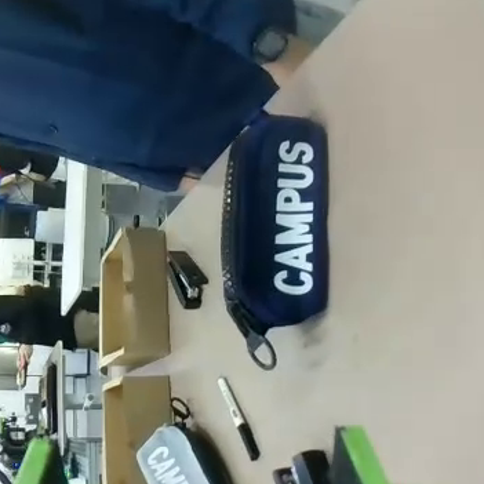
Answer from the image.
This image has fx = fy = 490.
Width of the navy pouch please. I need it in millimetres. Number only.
102
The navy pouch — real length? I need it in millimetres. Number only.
265
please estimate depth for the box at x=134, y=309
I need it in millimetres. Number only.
872
